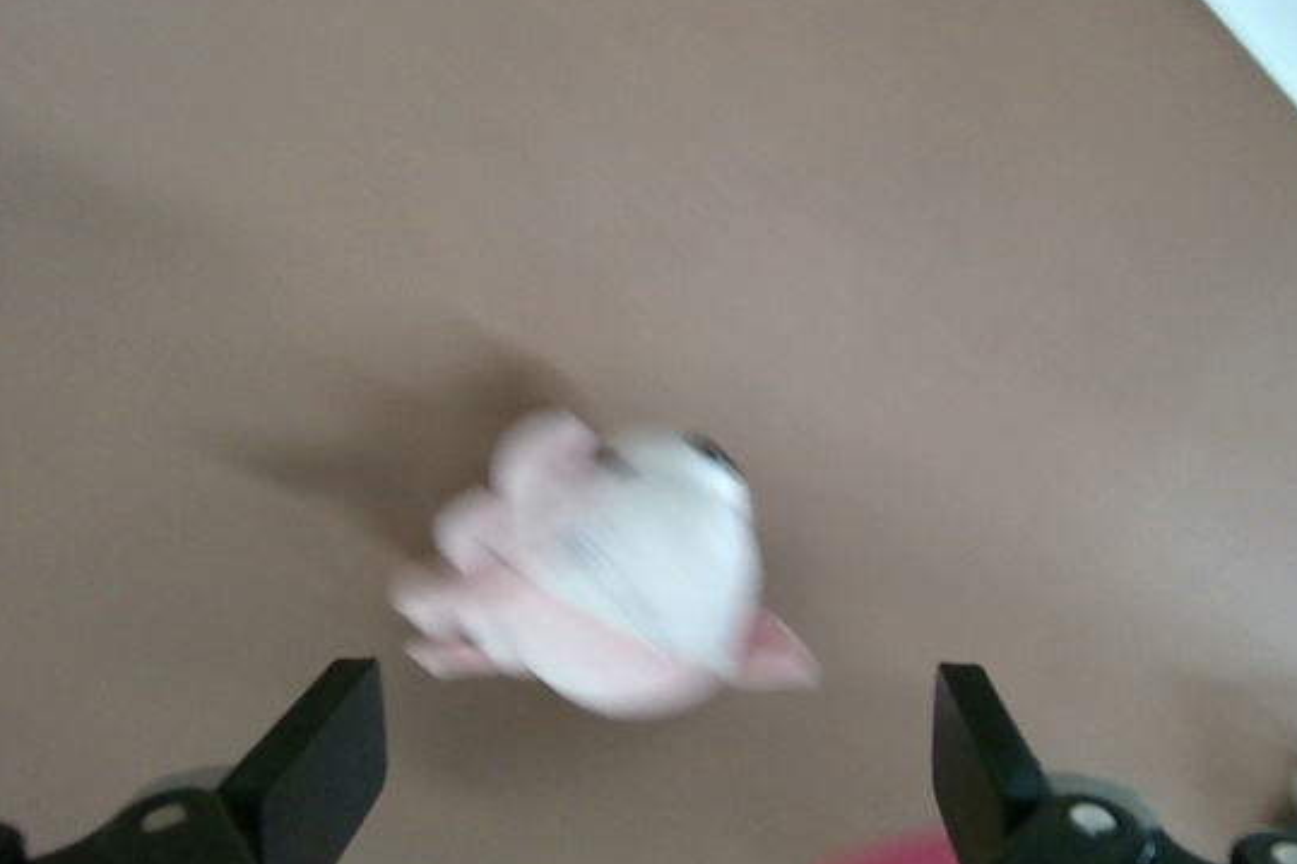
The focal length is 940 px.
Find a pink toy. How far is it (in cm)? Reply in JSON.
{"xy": [600, 576], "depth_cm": 33.0}
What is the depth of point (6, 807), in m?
0.42
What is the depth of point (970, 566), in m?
0.60
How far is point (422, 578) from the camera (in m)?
0.47
